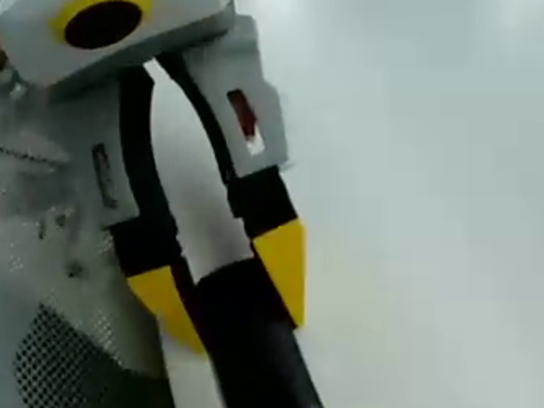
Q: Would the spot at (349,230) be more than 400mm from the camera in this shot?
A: no
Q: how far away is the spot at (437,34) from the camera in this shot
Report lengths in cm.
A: 31.4cm
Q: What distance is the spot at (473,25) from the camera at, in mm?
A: 330mm
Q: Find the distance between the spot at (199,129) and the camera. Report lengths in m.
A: 0.263m
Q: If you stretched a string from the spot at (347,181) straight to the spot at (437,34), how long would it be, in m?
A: 0.246m
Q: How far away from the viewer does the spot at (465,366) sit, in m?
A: 0.124m
